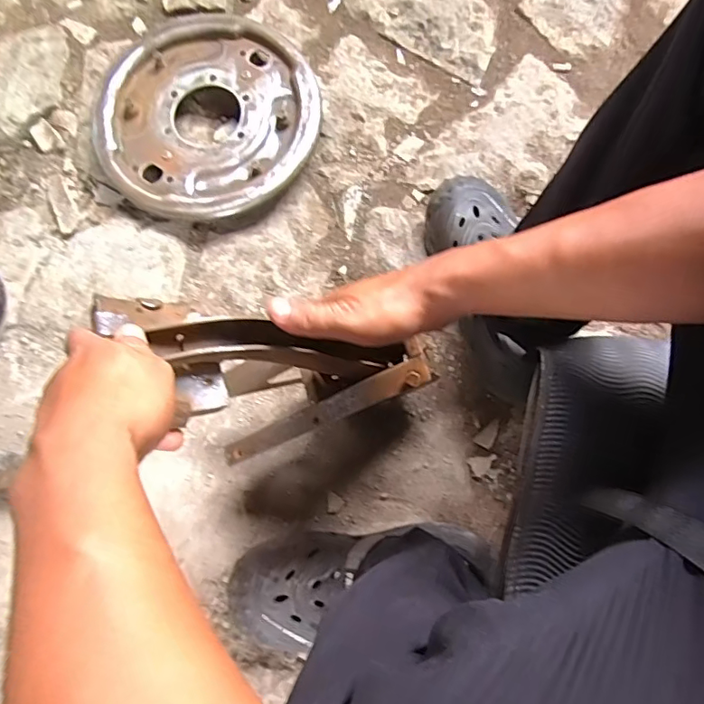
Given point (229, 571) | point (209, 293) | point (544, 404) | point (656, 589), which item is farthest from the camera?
point (209, 293)

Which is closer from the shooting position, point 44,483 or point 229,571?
point 44,483

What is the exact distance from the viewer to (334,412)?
0.501 metres

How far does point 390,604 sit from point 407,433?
0.259 m

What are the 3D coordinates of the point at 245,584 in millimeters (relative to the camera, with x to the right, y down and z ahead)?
(-109, 237, 537)

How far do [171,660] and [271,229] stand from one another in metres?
0.602

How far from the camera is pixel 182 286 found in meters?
0.686

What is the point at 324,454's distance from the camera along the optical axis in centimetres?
63.2

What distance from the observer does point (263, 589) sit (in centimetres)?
53.6

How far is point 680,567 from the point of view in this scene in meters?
0.268

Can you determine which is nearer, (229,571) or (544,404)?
(544,404)

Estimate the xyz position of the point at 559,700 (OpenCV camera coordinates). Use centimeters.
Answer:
(8.1, 13.6, 20.5)

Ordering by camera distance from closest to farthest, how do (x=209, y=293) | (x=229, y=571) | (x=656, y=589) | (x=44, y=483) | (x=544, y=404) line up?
(x=44, y=483)
(x=656, y=589)
(x=544, y=404)
(x=229, y=571)
(x=209, y=293)

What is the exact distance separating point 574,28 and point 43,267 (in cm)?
79.4

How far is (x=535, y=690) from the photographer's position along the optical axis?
208mm

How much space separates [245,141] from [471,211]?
31.4 cm

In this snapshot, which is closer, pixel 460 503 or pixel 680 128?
pixel 680 128

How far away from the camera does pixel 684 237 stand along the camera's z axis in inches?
11.02

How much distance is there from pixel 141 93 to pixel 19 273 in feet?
0.944

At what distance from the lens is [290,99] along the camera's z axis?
0.707 m

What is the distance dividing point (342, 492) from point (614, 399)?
0.311 m

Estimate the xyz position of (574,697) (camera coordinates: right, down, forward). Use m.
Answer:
(0.088, 0.137, 0.208)

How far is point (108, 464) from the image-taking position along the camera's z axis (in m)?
0.223
